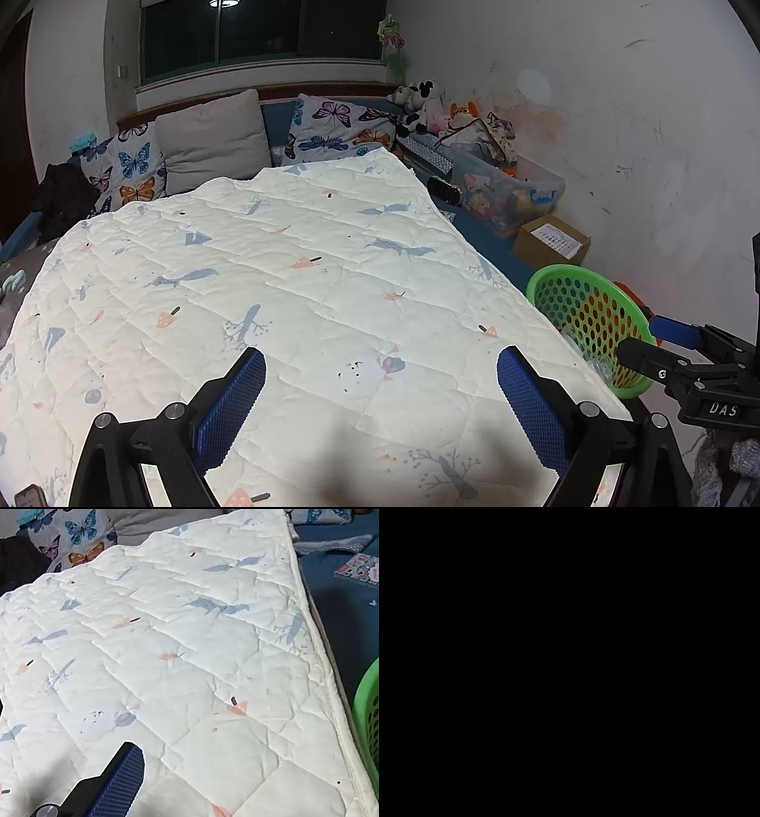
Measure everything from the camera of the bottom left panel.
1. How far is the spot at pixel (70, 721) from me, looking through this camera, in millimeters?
roughly 323 mm
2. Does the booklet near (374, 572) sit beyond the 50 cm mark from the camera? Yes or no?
yes
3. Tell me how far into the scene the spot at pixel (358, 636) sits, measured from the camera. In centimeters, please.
roughly 68.5 cm
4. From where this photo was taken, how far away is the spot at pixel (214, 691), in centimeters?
roughly 28.7 cm
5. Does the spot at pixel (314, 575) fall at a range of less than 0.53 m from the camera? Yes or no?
no
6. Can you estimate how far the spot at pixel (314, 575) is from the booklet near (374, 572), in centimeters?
roughly 19.3 cm
